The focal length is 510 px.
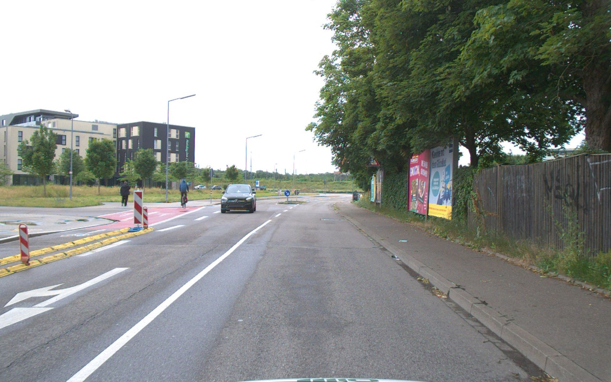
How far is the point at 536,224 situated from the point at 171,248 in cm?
827

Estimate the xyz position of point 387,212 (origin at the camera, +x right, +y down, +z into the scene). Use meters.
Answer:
(3.96, 1.21, 26.37)

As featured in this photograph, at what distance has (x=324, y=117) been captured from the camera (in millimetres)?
28211

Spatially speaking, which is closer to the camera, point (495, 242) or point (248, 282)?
point (248, 282)

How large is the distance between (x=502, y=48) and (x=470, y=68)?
2.77 ft

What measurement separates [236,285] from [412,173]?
662 inches

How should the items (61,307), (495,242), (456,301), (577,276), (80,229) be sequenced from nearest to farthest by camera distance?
1. (61,307)
2. (456,301)
3. (577,276)
4. (495,242)
5. (80,229)

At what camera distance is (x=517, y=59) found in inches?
332

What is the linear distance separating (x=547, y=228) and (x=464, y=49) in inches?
159

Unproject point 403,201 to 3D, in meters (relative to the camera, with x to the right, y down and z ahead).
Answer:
(4.58, 0.67, 25.22)

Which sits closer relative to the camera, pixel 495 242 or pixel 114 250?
pixel 495 242

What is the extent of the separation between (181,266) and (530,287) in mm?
5971

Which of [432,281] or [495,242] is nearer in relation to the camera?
[432,281]

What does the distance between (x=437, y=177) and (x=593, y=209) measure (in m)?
10.6

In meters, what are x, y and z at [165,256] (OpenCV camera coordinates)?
(-3.02, 1.36, 10.69)

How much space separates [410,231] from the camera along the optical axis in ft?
55.2

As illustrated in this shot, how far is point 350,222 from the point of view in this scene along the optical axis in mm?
22614

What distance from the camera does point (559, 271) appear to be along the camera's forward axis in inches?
329

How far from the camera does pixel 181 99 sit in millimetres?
44029

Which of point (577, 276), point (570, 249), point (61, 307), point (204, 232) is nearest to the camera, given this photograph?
point (61, 307)

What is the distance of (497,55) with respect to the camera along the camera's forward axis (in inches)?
373

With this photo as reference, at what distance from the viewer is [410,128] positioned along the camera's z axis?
17.3 m

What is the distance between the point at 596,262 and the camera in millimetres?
7635
